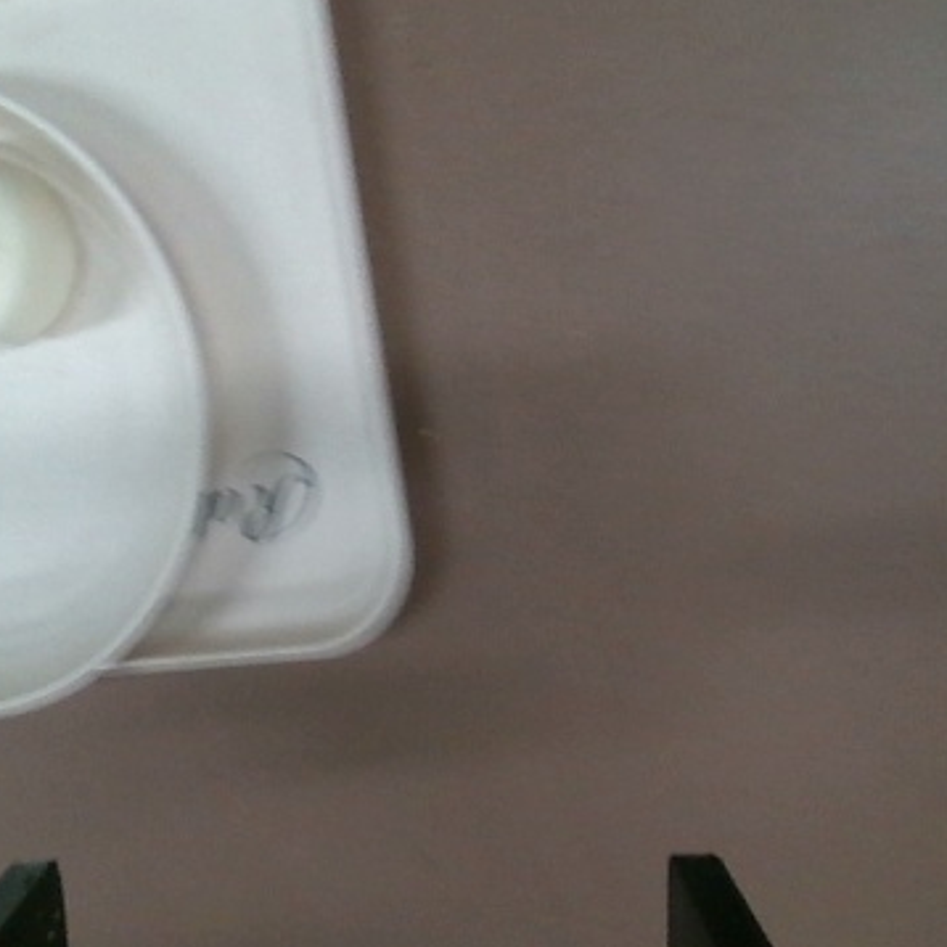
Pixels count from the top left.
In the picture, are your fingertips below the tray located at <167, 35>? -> yes
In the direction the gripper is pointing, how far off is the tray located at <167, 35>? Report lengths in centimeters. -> 15.3
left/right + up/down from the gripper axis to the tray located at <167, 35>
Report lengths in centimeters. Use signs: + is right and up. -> (-6.5, 17.9)
